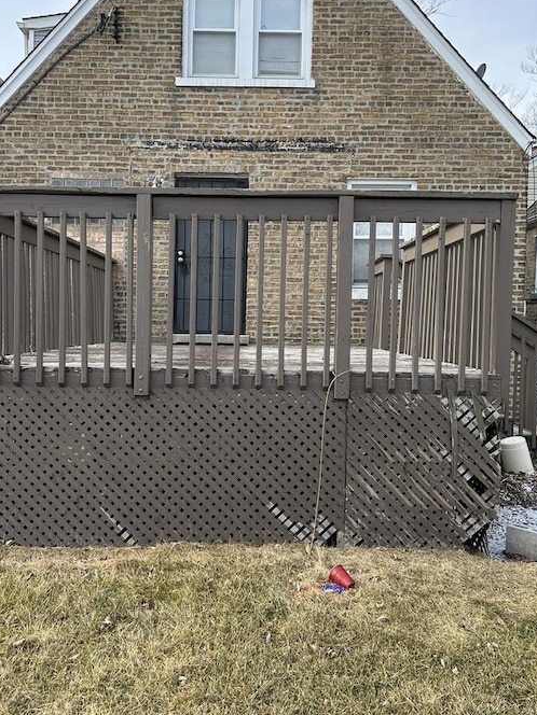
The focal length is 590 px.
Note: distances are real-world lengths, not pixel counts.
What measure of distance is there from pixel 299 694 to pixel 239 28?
7791 millimetres

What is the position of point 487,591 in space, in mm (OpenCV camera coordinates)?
(1229, 1314, 3464)

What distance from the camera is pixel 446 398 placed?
13.4 ft

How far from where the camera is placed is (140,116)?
303 inches

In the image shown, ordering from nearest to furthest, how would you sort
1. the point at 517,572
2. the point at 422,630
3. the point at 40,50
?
the point at 422,630 → the point at 517,572 → the point at 40,50

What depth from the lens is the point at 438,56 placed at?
7.75 metres

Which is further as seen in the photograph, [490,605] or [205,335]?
[205,335]

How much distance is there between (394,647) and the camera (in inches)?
112

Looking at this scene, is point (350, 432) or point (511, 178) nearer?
point (350, 432)

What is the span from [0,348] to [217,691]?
8.59ft

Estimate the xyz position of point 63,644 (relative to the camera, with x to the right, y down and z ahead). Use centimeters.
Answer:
(-95, 132, 276)

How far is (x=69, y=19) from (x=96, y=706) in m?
7.89

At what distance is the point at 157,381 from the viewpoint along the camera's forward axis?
4.02 meters

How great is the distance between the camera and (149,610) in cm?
311

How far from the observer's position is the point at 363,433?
4.06 meters

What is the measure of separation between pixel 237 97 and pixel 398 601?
6602mm

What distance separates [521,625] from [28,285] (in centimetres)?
378

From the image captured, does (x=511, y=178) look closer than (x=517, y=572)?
No

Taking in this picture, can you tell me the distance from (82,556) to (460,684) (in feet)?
7.73

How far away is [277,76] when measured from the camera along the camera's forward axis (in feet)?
25.5

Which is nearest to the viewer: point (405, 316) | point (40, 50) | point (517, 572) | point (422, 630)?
point (422, 630)

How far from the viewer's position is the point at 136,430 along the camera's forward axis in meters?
3.98

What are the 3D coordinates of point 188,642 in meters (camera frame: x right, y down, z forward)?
(-0.38, 1.32, 2.81)
